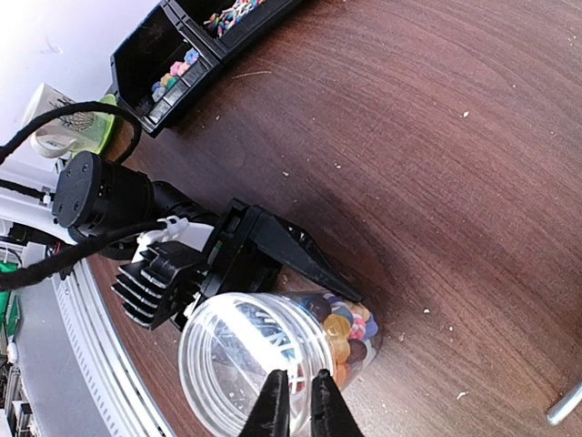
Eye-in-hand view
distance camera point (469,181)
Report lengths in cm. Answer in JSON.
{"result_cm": 19.7}

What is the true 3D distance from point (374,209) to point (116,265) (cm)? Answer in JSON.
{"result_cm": 32.9}

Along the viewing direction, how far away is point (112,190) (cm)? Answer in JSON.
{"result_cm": 18.1}

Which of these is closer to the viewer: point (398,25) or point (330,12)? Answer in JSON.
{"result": "point (398,25)"}

